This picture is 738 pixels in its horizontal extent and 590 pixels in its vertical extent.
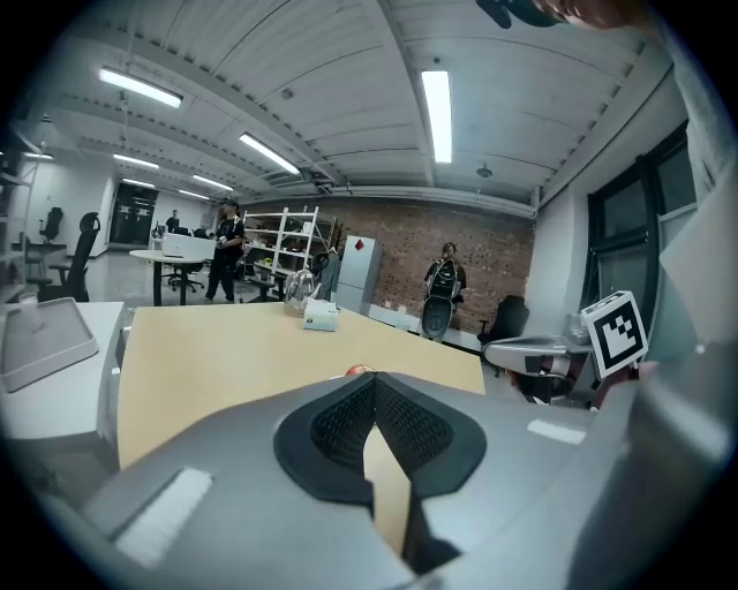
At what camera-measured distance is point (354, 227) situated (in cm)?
346.8

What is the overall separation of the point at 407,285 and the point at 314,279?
2537mm

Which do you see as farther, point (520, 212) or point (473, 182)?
point (473, 182)

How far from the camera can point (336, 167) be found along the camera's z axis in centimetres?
295.1

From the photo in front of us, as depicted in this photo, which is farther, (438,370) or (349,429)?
(438,370)

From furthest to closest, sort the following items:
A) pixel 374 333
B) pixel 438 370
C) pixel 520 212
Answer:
pixel 520 212 → pixel 374 333 → pixel 438 370

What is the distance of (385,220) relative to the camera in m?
3.244

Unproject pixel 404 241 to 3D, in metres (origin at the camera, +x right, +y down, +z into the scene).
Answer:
(0.602, -0.925, 3.139)

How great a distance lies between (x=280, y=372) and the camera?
0.352 meters

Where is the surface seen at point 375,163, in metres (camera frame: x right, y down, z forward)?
(0.060, -2.192, 2.581)

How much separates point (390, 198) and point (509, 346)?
358.2 cm

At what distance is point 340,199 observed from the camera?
357.5 cm

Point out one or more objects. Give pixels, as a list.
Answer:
- apple [358,371]

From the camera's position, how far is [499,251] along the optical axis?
99.98 inches

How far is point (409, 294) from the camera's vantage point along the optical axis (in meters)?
3.148

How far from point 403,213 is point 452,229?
3.180ft

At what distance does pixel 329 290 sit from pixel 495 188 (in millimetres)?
3380

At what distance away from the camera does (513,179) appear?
185.1 centimetres
